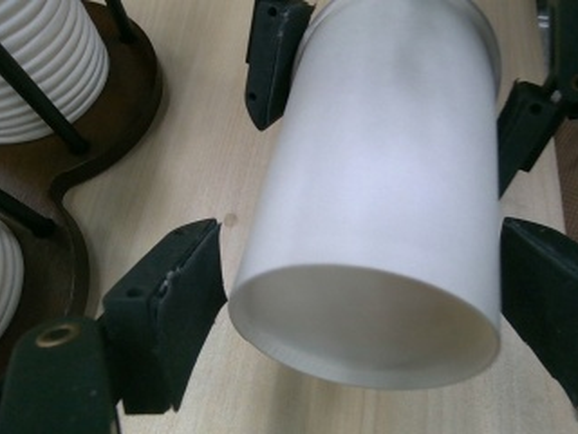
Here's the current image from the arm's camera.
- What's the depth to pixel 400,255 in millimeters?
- Approximately 63 mm.
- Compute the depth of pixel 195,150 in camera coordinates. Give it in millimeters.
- Approximately 187 mm.
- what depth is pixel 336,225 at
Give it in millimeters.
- Approximately 67 mm.
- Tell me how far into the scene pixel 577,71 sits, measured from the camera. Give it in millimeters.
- Approximately 92 mm.
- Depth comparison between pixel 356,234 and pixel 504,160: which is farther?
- Pixel 504,160.
